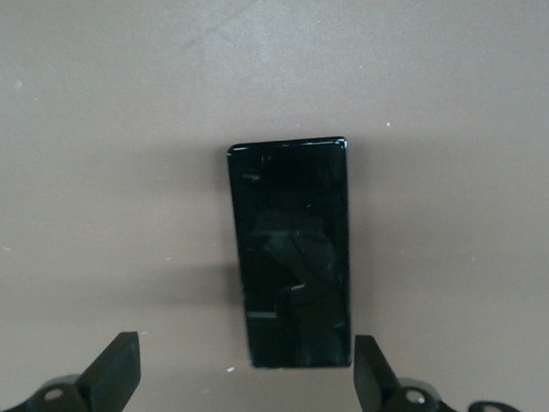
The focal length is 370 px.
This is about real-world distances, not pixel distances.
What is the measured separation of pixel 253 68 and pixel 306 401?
0.780 feet

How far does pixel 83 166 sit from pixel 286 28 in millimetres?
151

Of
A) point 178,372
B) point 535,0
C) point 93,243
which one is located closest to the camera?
point 535,0

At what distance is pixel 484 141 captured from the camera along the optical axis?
0.712 ft

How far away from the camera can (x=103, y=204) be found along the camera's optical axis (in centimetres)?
23.8

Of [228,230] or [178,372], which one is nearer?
[228,230]

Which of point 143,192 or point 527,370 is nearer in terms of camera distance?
point 143,192

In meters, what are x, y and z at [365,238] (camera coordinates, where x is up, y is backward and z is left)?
(-0.021, -0.237, -0.059)

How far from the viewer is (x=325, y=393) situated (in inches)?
10.65

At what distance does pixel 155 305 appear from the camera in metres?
0.26

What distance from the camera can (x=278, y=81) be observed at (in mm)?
214

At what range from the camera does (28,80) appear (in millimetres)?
219

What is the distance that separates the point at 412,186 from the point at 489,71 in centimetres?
7.7

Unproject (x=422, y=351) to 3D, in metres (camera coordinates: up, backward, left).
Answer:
(-0.103, -0.257, -0.106)

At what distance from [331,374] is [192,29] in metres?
0.25

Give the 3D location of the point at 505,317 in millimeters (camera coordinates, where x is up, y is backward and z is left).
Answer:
(-77, -247, -158)

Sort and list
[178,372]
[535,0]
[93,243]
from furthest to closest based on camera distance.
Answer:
1. [178,372]
2. [93,243]
3. [535,0]

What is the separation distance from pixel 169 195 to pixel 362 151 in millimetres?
124

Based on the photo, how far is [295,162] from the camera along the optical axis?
216 millimetres

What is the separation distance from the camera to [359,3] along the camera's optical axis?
200 millimetres

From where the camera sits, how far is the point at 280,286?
24.0 cm

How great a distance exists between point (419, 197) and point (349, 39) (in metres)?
0.10

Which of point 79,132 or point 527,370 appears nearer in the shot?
point 79,132
